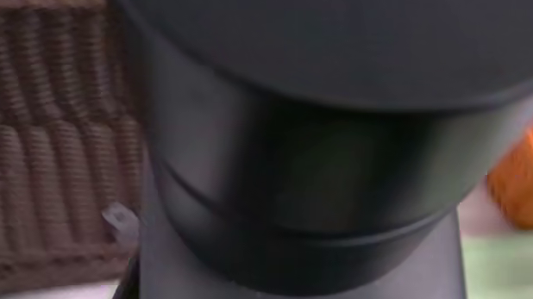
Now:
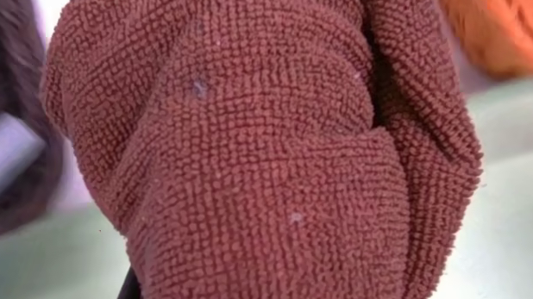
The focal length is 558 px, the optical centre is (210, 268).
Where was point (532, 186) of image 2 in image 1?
out of view
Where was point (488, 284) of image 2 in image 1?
out of view
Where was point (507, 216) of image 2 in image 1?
out of view
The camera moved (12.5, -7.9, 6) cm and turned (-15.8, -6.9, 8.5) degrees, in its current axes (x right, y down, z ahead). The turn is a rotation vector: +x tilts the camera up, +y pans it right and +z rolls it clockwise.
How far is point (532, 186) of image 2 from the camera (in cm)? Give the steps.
Same point in image 1: out of view, so can't triangulate
Depth: about 32.8 cm
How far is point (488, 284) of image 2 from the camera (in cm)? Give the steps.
Same point in image 1: out of view, so can't triangulate
Depth: about 31.7 cm
